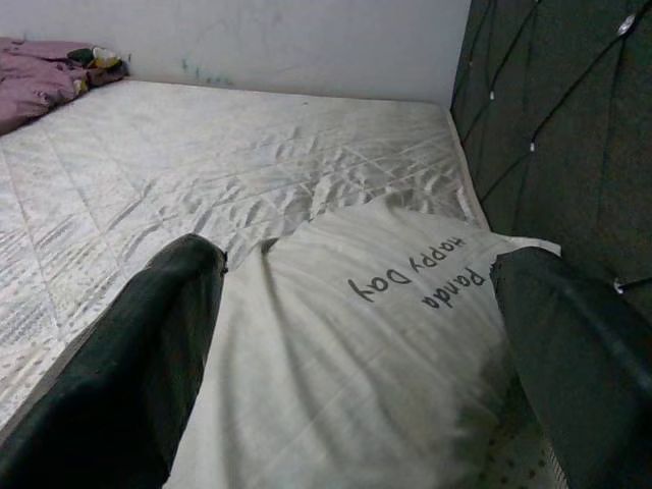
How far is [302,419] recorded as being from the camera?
0.886 feet

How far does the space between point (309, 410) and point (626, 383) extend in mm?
239

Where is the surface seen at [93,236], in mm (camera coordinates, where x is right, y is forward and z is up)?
(-385, 698, 5)

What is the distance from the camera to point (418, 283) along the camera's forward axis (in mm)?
378

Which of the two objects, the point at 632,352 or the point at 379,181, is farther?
the point at 379,181

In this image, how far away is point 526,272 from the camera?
8.8 cm

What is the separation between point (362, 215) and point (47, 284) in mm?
465

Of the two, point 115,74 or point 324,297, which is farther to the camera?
point 115,74

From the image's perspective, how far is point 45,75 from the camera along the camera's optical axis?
3.973ft

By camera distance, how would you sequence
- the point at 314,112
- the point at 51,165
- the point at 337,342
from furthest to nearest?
the point at 314,112
the point at 51,165
the point at 337,342

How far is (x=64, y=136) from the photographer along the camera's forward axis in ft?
3.32

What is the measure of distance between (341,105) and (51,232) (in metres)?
0.81

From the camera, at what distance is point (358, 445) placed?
26.3 centimetres

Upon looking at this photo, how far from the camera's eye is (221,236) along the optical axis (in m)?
0.71

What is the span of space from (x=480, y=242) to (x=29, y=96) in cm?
121.9

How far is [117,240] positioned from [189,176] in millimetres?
229

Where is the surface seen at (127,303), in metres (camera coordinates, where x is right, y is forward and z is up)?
(-0.032, 0.068, -0.010)

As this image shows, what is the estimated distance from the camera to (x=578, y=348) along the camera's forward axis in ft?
0.23

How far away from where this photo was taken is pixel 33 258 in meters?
0.65

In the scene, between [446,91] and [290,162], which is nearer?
[290,162]

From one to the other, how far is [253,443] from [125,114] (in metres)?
1.10

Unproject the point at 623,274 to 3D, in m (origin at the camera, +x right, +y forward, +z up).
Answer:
(0.251, 0.351, -0.029)

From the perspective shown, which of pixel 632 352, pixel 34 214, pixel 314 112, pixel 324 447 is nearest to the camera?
pixel 632 352
